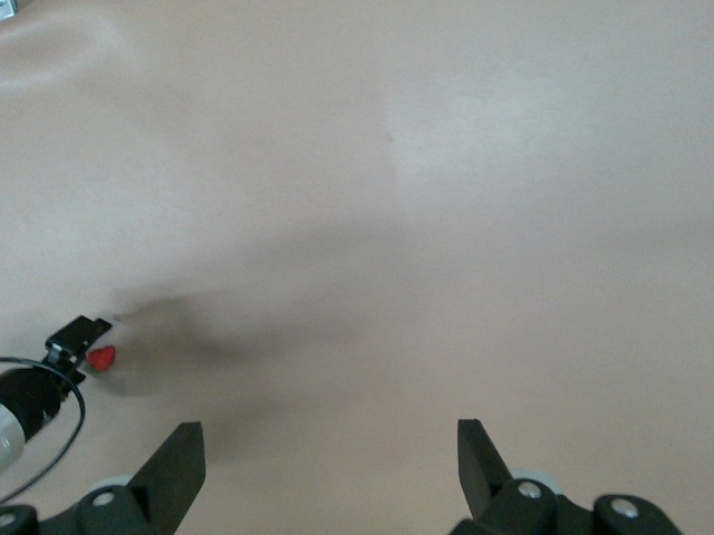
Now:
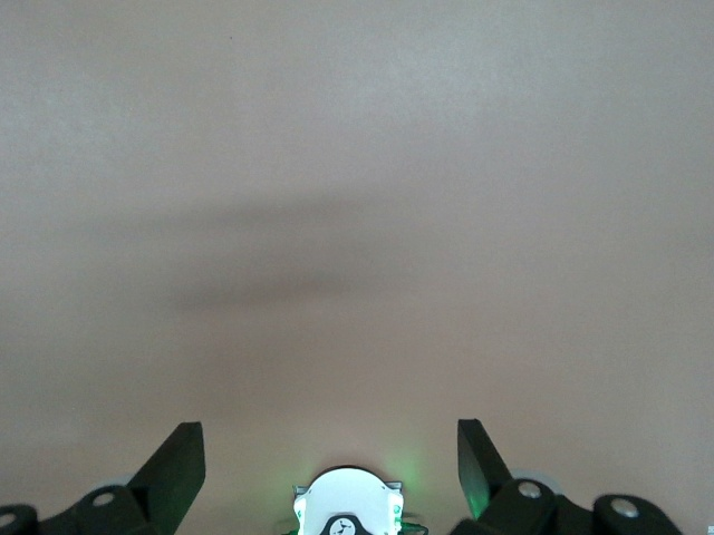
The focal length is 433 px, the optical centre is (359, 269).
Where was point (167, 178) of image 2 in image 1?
[324, 292]
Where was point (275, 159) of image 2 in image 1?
[440, 260]
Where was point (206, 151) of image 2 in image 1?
[366, 259]
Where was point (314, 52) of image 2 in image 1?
[478, 146]
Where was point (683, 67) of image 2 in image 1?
out of view
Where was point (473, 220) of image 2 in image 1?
[671, 301]
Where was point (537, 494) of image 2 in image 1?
on the gripper
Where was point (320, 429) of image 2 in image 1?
out of view
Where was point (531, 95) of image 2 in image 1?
out of view
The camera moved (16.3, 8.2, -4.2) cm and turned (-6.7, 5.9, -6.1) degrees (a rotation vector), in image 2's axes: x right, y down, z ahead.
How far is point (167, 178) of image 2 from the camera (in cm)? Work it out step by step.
In image 1: (324, 292)
Lens distortion: small
With the camera's turn undone = (324, 292) rotated by (6.7, -5.9, 6.1) degrees = (279, 235)
Disparity in x = 279 − 167 = 112 px
Pixels from centre = 279 − 359 = -80 px
Depth = (focal length × move right − pixels from centre × move ahead) ÷ disparity = (433 × 16.3 − (-80) × (-4.2)) ÷ 112 = (7057.9 − 336) ÷ 112 = 6721.9 ÷ 112 = 60.0 cm
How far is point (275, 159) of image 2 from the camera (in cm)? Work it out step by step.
In image 1: (440, 260)
Lens distortion: small
With the camera's turn undone = (440, 260) rotated by (6.7, -5.9, 6.1) degrees = (398, 216)
Disparity in x = 398 − 275 = 123 px
Pixels from centre = 398 − 359 = 39 px
Depth = (focal length × move right − pixels from centre × move ahead) ÷ disparity = (433 × 16.3 − 39 × (-4.2)) ÷ 123 = (7057.9 − (-163.8)) ÷ 123 = 7221.7 ÷ 123 = 58.7 cm
